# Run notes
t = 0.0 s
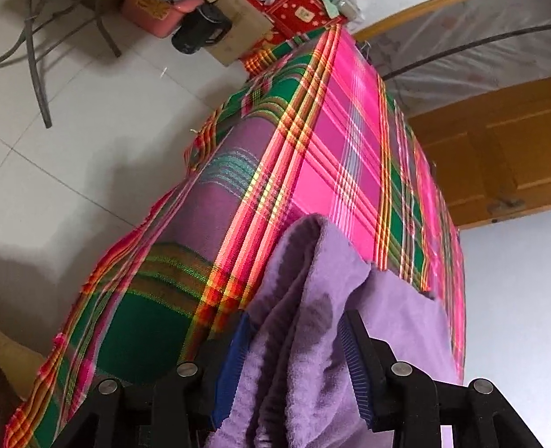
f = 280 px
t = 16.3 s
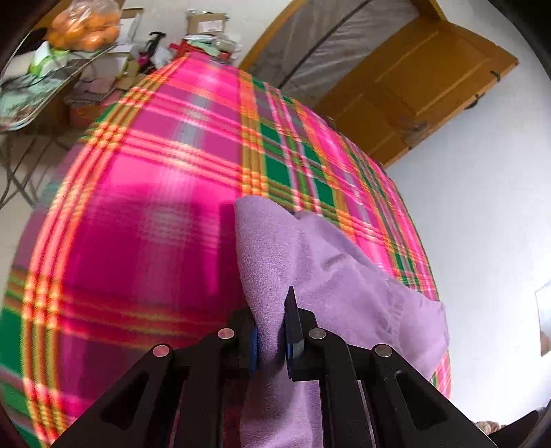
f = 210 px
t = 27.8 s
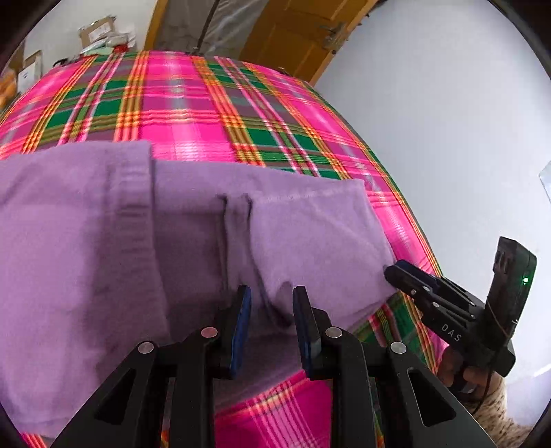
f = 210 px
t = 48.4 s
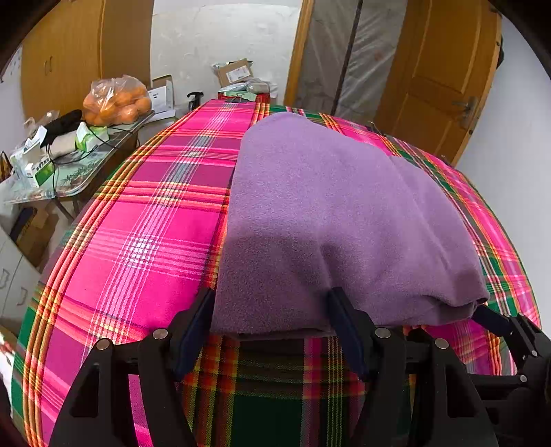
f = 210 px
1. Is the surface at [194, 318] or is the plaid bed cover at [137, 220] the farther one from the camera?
The plaid bed cover at [137, 220]
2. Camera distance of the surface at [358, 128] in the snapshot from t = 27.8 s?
96.6 centimeters
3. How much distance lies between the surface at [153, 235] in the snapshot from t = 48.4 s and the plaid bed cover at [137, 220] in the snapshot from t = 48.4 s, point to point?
2.7 centimeters
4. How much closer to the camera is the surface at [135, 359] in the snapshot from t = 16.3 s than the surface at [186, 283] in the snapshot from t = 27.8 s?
3.6 centimeters
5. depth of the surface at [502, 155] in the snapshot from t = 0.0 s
106.3 centimeters
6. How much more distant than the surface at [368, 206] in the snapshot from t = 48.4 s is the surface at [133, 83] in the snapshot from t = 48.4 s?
39.5 centimeters
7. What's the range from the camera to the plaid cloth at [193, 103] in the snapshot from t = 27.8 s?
22.9 centimeters
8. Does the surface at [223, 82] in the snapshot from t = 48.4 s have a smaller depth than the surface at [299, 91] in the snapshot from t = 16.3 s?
Yes
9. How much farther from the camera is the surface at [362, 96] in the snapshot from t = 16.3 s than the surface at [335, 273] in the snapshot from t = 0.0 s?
106.0 centimeters
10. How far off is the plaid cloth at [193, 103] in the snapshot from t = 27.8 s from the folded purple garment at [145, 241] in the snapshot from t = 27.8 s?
22.6 centimeters
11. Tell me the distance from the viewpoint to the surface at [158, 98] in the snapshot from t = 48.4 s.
98.9 centimeters
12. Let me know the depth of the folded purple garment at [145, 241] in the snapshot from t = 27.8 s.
10.1 centimeters
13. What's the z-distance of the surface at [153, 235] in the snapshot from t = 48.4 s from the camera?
14.7 centimeters
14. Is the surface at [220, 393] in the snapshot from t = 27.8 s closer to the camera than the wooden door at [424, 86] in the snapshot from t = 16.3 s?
Yes
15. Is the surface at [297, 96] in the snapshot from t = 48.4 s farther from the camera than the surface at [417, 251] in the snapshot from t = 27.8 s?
Yes
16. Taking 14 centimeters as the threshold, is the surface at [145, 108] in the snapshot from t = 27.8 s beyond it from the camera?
Yes
